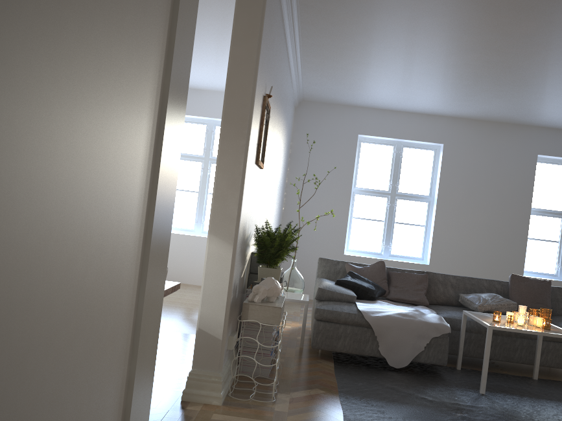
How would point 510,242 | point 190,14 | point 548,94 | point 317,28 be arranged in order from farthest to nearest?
1. point 510,242
2. point 548,94
3. point 317,28
4. point 190,14

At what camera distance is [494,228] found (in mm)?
8002

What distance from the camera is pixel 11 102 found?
1.80ft

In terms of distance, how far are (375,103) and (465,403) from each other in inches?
189

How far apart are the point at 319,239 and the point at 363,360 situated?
11.5ft

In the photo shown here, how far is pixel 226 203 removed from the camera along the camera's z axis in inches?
130

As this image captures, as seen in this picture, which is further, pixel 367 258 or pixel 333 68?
pixel 367 258

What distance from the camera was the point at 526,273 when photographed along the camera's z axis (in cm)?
817

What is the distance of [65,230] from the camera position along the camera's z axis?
0.70m

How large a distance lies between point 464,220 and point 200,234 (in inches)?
149

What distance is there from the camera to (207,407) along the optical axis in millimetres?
3189

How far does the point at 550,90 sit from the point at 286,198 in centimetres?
364

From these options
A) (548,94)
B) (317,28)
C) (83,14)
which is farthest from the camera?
(548,94)

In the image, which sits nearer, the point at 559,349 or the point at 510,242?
the point at 559,349

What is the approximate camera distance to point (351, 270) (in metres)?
5.69

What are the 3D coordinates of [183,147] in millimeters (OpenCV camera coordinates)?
(-1444, -923, 8517)

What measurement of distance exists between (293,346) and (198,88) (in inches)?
178

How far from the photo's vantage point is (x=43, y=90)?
61 centimetres

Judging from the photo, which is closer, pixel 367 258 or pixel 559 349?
pixel 559 349

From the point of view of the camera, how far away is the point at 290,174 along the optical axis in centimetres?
817

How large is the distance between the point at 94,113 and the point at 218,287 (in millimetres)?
2621

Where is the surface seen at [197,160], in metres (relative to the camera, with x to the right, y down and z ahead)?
(-1.23, -0.73, 8.47)

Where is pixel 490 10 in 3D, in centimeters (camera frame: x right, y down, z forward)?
(153, -146, 419)
